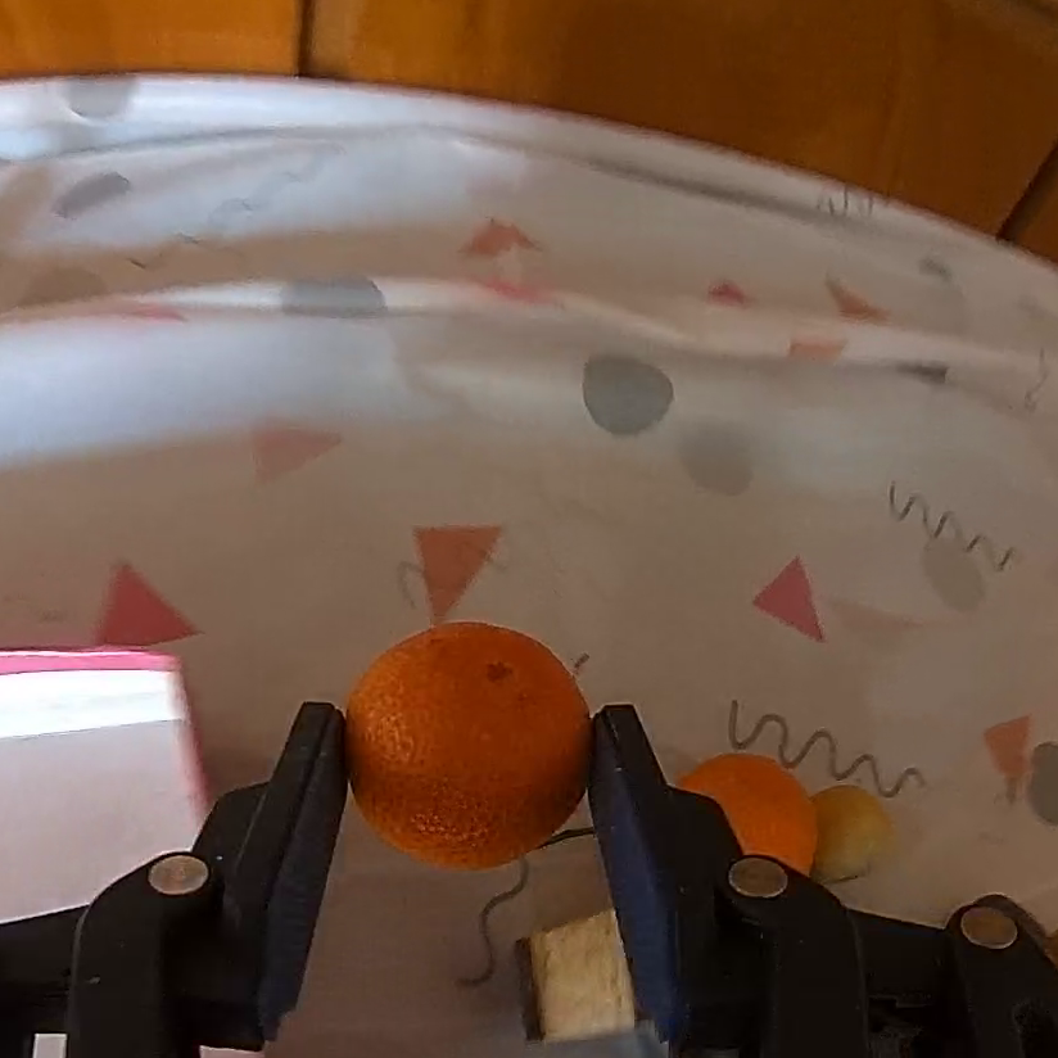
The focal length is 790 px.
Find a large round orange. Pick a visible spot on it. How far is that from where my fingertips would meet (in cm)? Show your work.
Where the fingertips would meet: at (462, 723), depth ~ 13.1 cm
Large round orange: at (466, 720), depth ~ 11.1 cm
Ahead = object depth - fingertip depth = 11.1 - 13.1 = -2.0 cm
Right of the fingertips ~ 0.1 cm
Down from the fingertips ~ -0.6 cm
Total distance = sqrt(ahead**2 + right**2 + down**2) = sqrt((-2.0)**2 + 0.1**2 + (-0.6)**2) = 2.1 cm
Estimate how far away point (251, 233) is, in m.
0.26
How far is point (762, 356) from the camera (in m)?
0.25
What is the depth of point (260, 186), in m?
0.27
